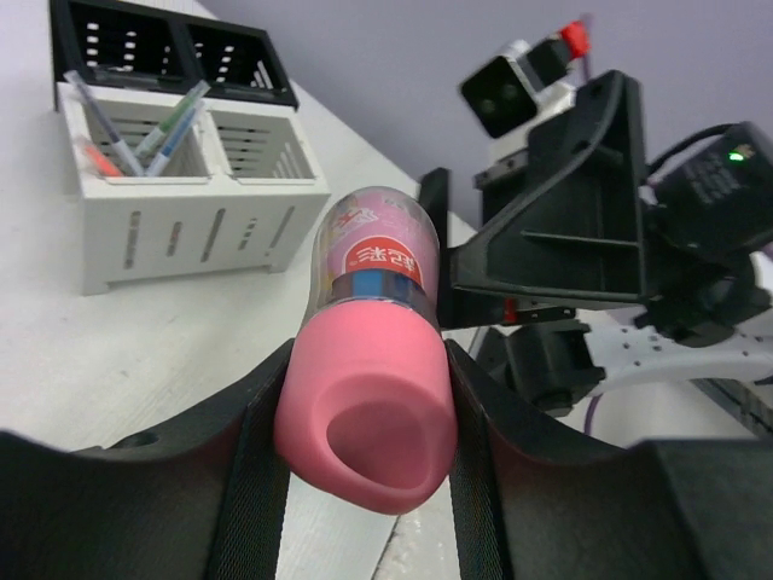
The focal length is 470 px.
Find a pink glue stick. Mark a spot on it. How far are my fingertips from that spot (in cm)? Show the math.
Where the fingertips would meet: pixel (368, 371), depth ~ 14.8 cm
Pink glue stick: pixel (366, 417), depth ~ 10.2 cm
Forward = object depth - fingertip depth = 10.2 - 14.8 = -4.6 cm
Right of the fingertips ~ 0.2 cm
Down from the fingertips ~ 0.2 cm
Straight-line distance = sqrt(forward**2 + right**2 + down**2) = sqrt((-4.6)**2 + 0.2**2 + 0.2**2) = 4.6 cm
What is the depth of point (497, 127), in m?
0.282
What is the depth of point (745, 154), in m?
0.223
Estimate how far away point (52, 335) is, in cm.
36.8
